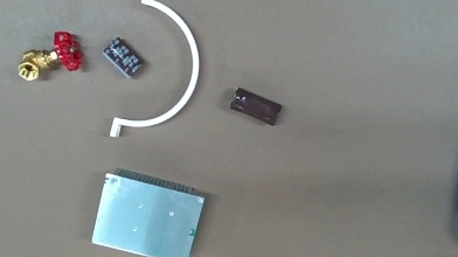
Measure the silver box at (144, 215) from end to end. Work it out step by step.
Physical size ≈ 13.1 cm
Endpoints: (99, 204), (197, 228)
Apparent size = √((197 − 99)² + (228 − 204)²) = 101 px
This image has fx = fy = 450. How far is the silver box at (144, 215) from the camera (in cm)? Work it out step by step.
Depth = focal length × physical size ÷ apparent size = 450 × 13.1 ÷ 101 = 58.4 cm
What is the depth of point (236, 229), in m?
0.63
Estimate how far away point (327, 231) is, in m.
0.63
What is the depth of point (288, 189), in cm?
62.3
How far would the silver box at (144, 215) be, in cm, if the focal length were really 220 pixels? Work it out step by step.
Depth = focal length × physical size ÷ apparent size = 220 × 13.1 ÷ 101 = 28.5 cm
